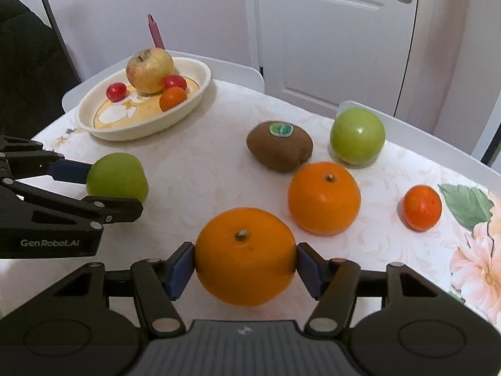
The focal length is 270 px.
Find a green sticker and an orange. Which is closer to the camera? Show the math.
Green sticker: at (278, 129), depth: about 24.0 cm
Orange: at (244, 252), depth: about 12.2 cm
Depths: 12.2 < 24.0
Answer: orange
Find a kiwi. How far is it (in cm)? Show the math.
Location: (280, 147)
Edge pixels: (261, 163), (298, 126)
Size in pixels = sqrt((298 - 261)^2 + (163 - 126)^2) = 52 px
True size: about 4.9 cm
Depth = focal length * true size / size in pixels = 270 * 4.9 / 52 = 25.4 cm
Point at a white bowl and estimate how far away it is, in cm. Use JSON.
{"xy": [197, 71], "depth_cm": 37.5}
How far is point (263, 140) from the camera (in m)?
0.242
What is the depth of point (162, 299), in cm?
7.0
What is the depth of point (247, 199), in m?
0.237
